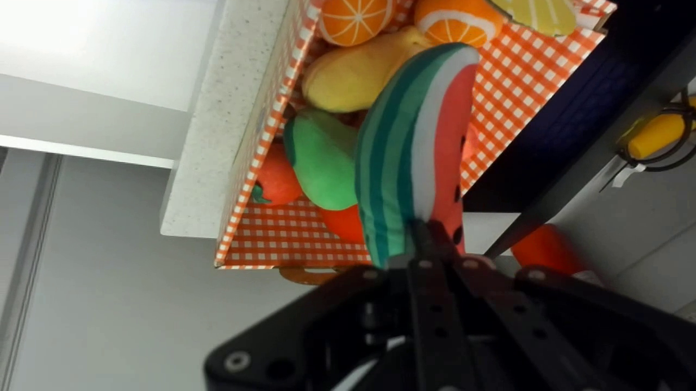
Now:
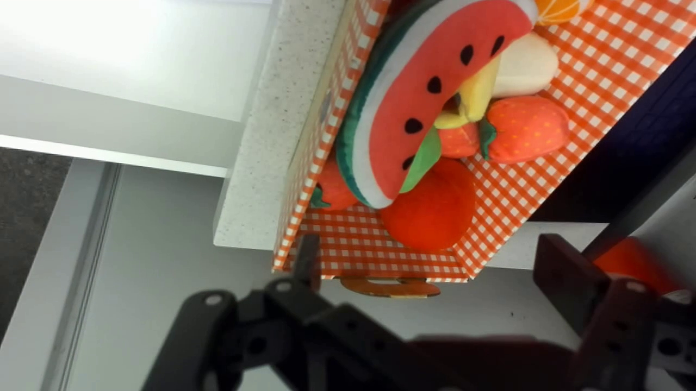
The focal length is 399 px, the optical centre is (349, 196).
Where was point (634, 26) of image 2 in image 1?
[529, 56]
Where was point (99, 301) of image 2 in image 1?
[43, 290]
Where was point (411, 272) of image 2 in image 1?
[346, 261]
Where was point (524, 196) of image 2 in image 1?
hidden
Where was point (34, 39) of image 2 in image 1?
out of view
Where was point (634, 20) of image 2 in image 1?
[530, 52]
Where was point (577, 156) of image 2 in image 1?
[485, 163]
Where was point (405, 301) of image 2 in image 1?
hidden
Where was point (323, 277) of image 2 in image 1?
[263, 267]
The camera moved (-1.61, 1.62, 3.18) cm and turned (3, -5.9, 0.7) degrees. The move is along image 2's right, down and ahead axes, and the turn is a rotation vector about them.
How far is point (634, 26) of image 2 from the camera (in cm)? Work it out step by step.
Match in image 1: (529, 56)
Lens distortion: small
Without the rotation = (529, 56) rotated by (-3, 5.9, -0.7) degrees = (576, 70)
Disparity in x = 576 − 634 = -58 px
Pixels from centre = 576 − 349 = 227 px
Depth = (focal length × move right − pixels from centre × move ahead) ÷ disparity = (399 × (-1.61) − 227 × 3.18) ÷ (-58) = (-642.39 − 721.86) ÷ (-58) = -1364.25 ÷ (-58) = 23.5 cm
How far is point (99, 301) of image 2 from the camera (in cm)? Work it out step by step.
Match in image 1: (43, 290)
Lens distortion: small
Without the rotation = (43, 290) rotated by (-3, 5.9, -0.7) degrees = (101, 308)
Disparity in y = 308 − 301 = 7 px, too small to triangulate
Estimated depth ≈ 38.9 cm
